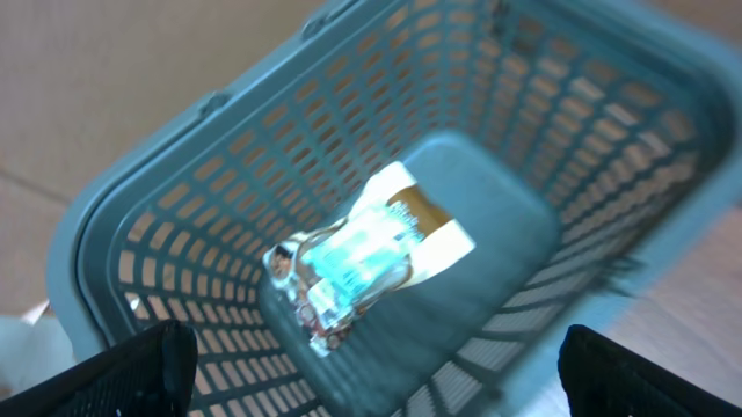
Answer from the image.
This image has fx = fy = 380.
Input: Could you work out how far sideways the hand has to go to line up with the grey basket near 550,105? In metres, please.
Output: right by 0.171 m
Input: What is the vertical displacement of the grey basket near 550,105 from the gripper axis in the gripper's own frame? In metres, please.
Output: up by 0.003 m
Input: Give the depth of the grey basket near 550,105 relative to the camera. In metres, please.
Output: 0.361 m
